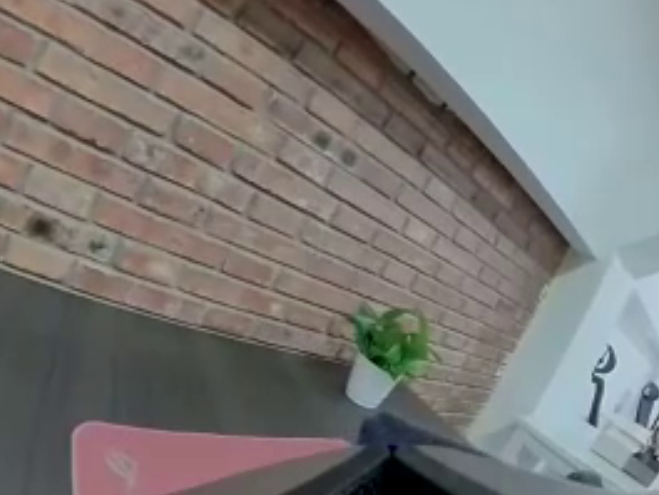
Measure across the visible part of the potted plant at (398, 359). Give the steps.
Physical size ≈ 14.3 cm
Edge pixels: (357, 355), (426, 363)
Apparent size = √((426 - 357)² + (363 - 355)²) = 69 px
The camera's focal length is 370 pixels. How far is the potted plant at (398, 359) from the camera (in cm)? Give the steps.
Depth = focal length × physical size / apparent size = 370 × 14.3 / 69 = 76.7 cm
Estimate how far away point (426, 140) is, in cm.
86.4
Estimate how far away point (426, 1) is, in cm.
58.5
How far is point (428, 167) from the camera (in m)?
0.90
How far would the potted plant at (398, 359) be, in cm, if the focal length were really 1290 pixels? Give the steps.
Depth = focal length × physical size / apparent size = 1290 × 14.3 / 69 = 267.3 cm
